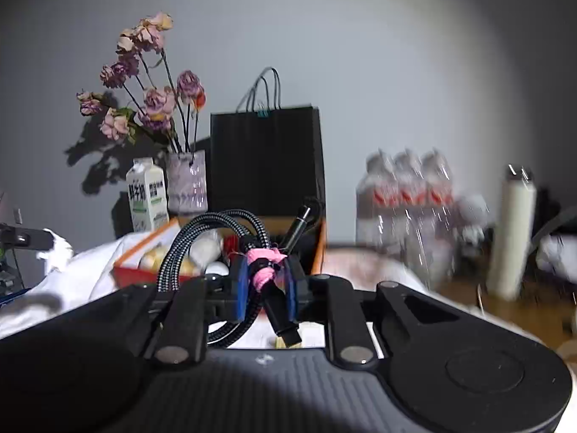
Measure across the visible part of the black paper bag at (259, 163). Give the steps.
Real size ≈ 26.0 cm
Edges: (210, 167), (323, 159)
Apparent size = sqrt((323 - 210)^2 + (167 - 159)^2) = 113 px
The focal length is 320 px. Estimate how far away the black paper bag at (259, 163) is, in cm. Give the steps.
Depth = focal length * real size / apparent size = 320 * 26.0 / 113 = 73.6 cm
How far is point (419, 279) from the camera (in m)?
0.41
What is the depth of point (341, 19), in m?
0.67
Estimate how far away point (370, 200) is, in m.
0.72
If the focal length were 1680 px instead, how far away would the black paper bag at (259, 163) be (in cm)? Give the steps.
Depth = focal length * real size / apparent size = 1680 * 26.0 / 113 = 386.5 cm
